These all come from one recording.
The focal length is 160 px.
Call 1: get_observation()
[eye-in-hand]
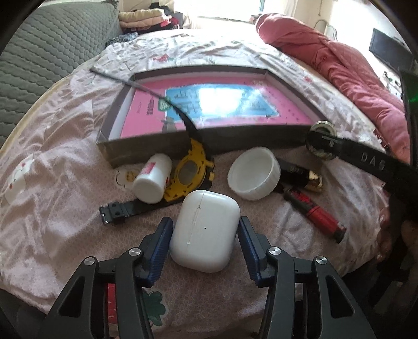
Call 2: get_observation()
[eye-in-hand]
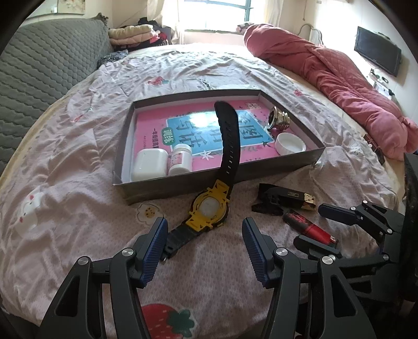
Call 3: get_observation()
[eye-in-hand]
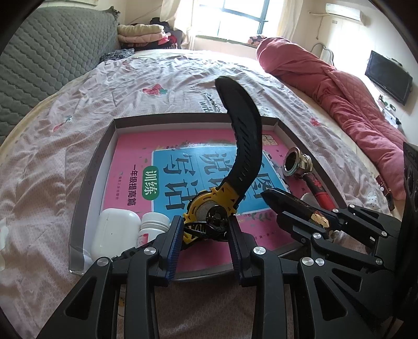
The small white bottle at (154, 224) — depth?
123 mm
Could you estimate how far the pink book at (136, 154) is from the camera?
208 mm
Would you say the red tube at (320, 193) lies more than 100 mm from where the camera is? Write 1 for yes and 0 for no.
1
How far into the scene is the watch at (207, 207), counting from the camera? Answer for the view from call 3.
122 mm
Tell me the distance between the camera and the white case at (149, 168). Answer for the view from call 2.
179 mm
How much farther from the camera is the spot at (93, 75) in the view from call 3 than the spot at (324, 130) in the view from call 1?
258 mm
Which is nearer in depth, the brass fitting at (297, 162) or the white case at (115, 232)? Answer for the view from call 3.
the white case
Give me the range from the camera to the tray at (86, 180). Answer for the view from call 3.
138 mm
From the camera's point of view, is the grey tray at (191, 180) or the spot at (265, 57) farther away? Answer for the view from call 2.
the spot at (265, 57)
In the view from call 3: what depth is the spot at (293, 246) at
137 mm
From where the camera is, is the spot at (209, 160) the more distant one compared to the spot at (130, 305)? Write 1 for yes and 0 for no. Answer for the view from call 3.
1
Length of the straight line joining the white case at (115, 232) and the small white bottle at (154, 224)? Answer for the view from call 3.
36 mm
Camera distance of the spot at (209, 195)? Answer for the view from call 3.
124 mm
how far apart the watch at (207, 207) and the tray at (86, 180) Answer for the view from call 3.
131 mm
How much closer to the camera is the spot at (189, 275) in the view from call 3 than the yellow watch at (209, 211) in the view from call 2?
69 mm
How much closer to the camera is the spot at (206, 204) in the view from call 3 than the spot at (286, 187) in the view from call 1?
34 mm
